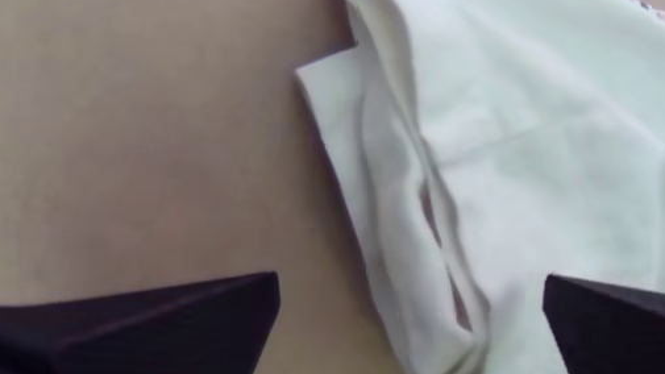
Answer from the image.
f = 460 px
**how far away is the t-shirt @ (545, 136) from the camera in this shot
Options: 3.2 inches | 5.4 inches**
5.4 inches

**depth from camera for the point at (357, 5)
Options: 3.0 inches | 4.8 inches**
4.8 inches

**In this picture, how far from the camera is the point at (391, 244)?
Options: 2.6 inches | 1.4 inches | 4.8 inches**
4.8 inches

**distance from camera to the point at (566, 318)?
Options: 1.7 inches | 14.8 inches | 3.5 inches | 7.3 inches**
3.5 inches

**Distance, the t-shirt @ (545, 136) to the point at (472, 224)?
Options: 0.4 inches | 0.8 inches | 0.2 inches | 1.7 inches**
1.7 inches

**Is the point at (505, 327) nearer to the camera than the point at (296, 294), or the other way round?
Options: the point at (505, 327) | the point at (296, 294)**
the point at (505, 327)

